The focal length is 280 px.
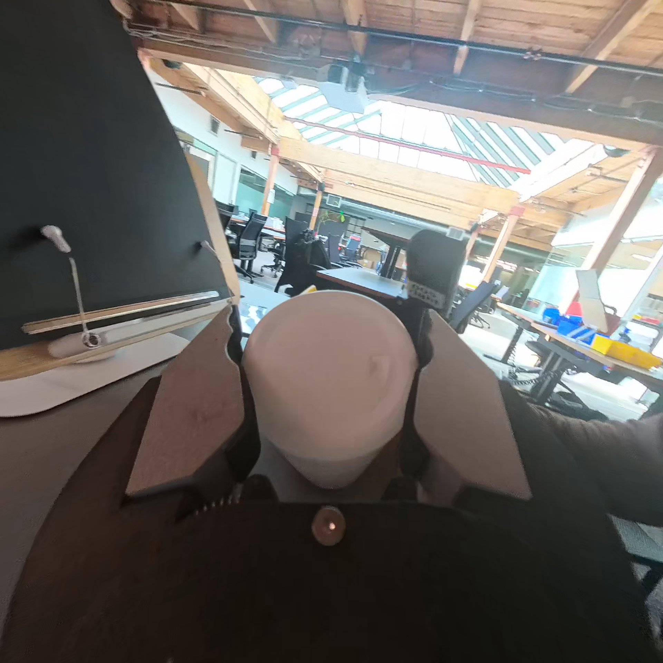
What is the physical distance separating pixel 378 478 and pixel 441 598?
273 millimetres

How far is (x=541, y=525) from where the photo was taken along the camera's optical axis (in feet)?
0.176

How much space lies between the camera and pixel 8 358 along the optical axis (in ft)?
0.599

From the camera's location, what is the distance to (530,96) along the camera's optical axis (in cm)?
327.4

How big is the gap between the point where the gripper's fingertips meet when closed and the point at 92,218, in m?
0.252

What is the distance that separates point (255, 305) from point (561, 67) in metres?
4.610

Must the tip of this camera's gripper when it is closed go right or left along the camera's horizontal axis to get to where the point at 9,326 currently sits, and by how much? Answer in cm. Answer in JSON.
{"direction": "left", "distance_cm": 21.4}

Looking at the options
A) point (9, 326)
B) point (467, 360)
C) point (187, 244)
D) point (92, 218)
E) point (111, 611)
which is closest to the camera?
point (111, 611)

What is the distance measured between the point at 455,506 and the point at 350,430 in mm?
40

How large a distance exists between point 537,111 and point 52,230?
4.865 m

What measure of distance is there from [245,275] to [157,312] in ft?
14.353

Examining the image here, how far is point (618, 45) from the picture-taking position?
2674 mm

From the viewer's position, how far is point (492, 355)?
4074 mm

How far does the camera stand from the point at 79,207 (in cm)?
24.2

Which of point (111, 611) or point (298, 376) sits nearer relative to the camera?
point (111, 611)

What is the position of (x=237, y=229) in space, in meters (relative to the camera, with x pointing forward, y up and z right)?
(4.153, 1.518, -1.405)

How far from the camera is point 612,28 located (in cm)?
246.0

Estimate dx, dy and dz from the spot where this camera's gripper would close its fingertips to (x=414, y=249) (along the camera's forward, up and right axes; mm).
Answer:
(66, 50, 65)

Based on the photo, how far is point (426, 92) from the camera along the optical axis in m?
3.589

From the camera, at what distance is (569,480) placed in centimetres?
6.1

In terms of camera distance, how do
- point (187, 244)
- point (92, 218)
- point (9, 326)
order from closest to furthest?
point (9, 326) → point (92, 218) → point (187, 244)

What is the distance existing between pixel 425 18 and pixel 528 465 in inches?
185.63

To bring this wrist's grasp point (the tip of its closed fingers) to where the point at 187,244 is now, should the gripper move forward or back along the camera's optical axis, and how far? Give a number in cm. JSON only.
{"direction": "forward", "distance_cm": 20.8}

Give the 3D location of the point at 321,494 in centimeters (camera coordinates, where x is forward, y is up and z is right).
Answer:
(25.3, -14.8, -0.9)

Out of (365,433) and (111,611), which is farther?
(365,433)

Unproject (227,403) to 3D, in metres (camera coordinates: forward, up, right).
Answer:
(0.079, -0.020, -0.029)
